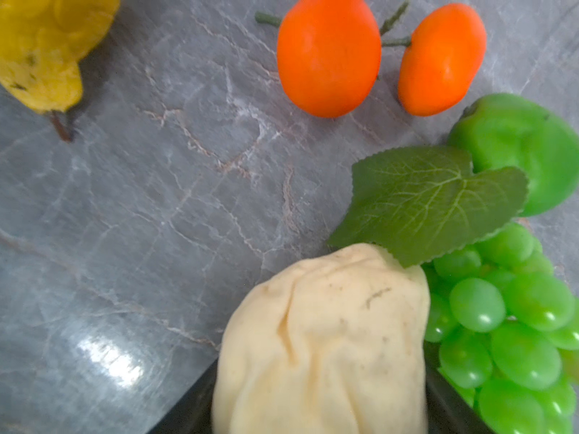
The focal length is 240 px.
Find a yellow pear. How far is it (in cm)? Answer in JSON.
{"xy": [33, 49], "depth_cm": 7.2}
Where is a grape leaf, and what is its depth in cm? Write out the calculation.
Pixel: (427, 199)
Opposite edges: (352, 188), (505, 224)
Span in the image = √((505 − 352)² + (224 − 188)²) = 157 px
Physical span ≈ 6.7 cm
Distance from the camera = focal length × physical span ÷ span in the image = 240 × 6.7 ÷ 157 = 10.2 cm
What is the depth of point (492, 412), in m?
0.085
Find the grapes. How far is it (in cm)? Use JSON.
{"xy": [503, 330], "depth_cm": 8.5}
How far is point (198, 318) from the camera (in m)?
0.102
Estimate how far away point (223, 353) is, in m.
0.067
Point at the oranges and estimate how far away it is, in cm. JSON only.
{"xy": [328, 56], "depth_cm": 8.9}
